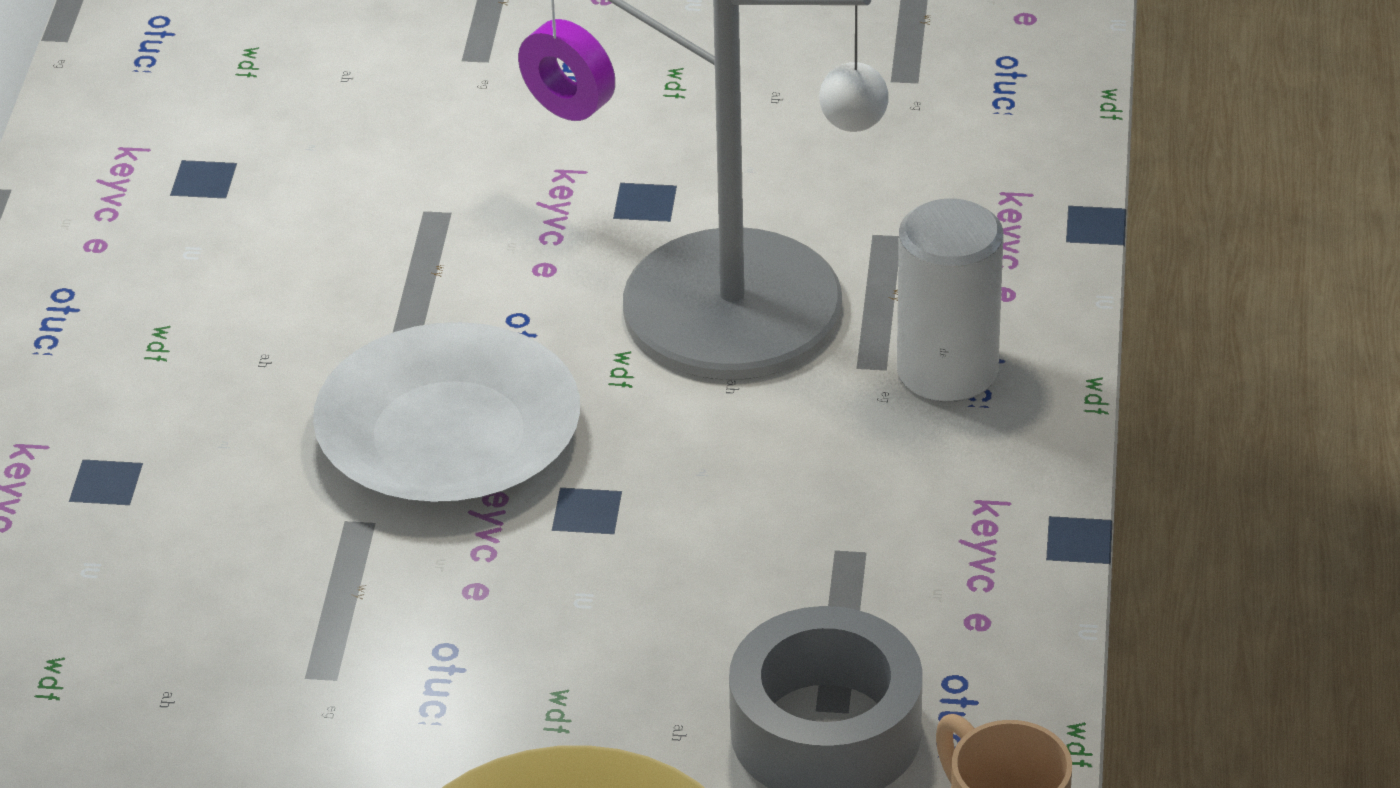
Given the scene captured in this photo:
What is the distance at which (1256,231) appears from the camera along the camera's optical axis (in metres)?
4.106

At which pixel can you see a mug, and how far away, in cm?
(1002,755), 223.9 cm

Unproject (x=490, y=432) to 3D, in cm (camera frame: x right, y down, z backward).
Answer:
(-13.4, 2.5, -252.5)

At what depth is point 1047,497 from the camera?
8.120 ft

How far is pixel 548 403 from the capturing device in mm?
2532

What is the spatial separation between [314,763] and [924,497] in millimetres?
429

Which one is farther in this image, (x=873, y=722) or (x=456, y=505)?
(x=456, y=505)

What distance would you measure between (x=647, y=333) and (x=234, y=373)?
0.272m

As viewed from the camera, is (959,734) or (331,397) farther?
(331,397)

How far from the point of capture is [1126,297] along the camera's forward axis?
4031 mm

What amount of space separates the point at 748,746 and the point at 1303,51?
7.279 feet

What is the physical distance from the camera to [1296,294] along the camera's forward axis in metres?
4.029

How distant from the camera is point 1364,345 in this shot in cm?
396.8

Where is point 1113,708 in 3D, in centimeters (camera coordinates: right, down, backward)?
(37.8, 28.8, -360.2)

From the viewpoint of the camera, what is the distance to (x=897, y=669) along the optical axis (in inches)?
90.52

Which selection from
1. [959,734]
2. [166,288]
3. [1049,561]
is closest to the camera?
[959,734]

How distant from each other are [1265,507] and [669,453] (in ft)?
4.603

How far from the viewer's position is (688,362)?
2560 mm
